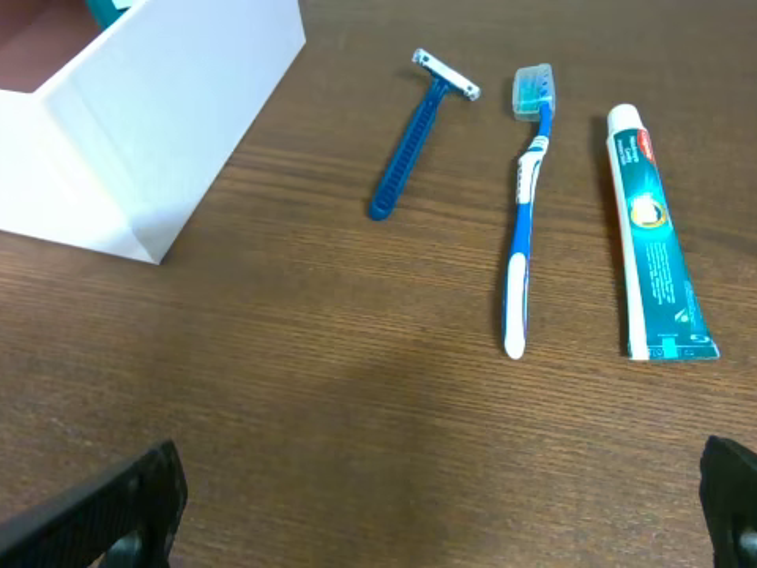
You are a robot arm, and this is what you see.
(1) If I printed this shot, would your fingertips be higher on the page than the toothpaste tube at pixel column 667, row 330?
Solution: No.
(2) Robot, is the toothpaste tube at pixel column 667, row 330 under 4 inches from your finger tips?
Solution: No
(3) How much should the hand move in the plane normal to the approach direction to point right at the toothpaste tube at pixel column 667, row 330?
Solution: To center the toothpaste tube at pixel column 667, row 330 on the tool axis, the gripper moves 3.8 inches to the right and 1.4 inches down.
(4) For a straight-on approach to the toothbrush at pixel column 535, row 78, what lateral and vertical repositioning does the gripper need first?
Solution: Move 2.4 inches to the right and 2.2 inches up to align with the toothbrush at pixel column 535, row 78.
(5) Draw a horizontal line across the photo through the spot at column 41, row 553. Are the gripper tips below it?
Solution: No.
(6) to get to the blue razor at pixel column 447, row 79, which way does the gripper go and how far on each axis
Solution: Should be 0.3 inches to the right, 2.2 inches up and 9.8 inches forward.
